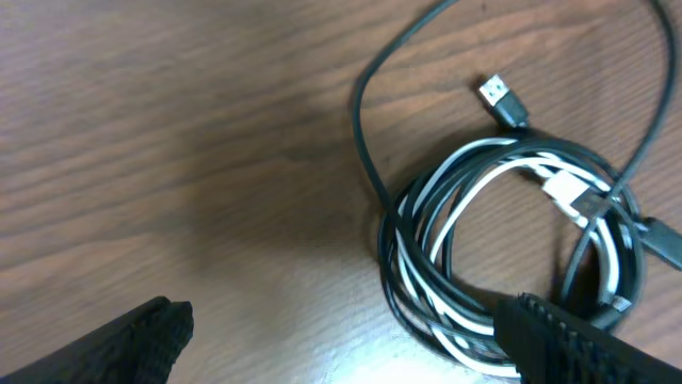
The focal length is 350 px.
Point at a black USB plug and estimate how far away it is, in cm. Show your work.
Position in the image: (503, 102)
Edge pixels: (485, 83), (523, 127)
Apparent span = sqrt((523 - 485)^2 + (127 - 83)^2) = 58 px
Actual span ≈ 3.2 cm
Depth = focal length * actual span / apparent span = 350 * 3.2 / 58 = 19.3 cm
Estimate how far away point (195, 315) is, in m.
0.176
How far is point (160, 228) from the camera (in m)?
0.181
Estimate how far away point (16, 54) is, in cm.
19.2
